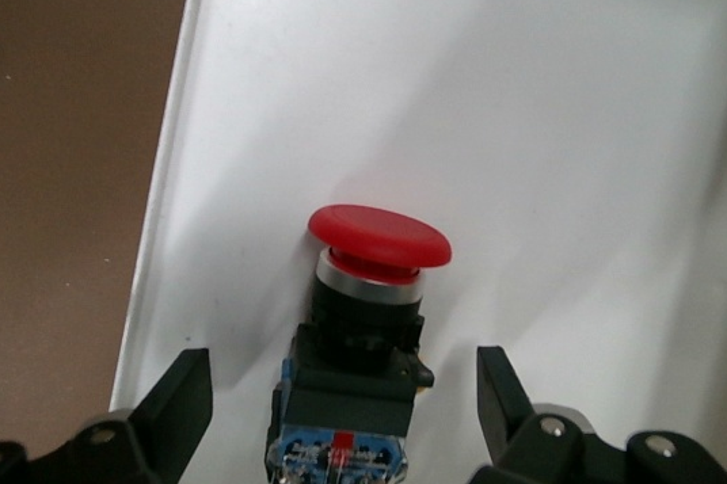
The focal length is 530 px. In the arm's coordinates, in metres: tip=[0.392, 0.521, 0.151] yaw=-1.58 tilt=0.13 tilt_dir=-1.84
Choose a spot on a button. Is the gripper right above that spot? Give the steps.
Button: pixel (364, 312)
Going straight down, the gripper lands at: (342, 362)
Error right in the picture ≈ 0.004 m
Error up in the picture ≈ 0.029 m
Picture right, in the arm's axes = (cos(yaw), sin(yaw)) = (cos(-1.58), sin(-1.58)) = (-0.009, -1.000)
Picture up, in the arm's axes = (-sin(yaw), cos(yaw)) = (1.000, -0.009)
Move = error right * picture right + error up * picture up = 0.004 * (-0.009, -1.000) + 0.029 * (1.000, -0.009) = (0.029, -0.004) m
Goal = tip + move = (0.392, 0.521) + (0.029, -0.004) = (0.421, 0.517) m
Distance to move = sqrt(0.029^2 + (-0.004)^2) = 0.029 m
Lined up (within 0.02 m)? 0.029 >= 0.02, so no
